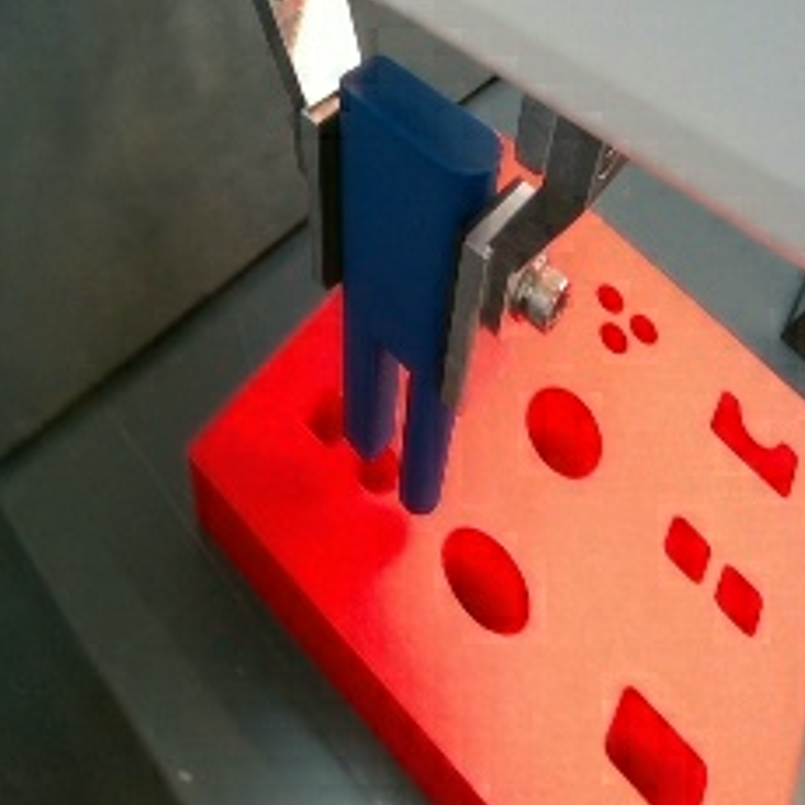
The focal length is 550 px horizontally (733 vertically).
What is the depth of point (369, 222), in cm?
13.1
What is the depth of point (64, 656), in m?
0.201
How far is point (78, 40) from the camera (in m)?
0.232
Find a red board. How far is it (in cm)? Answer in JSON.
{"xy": [603, 635], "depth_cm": 20.8}
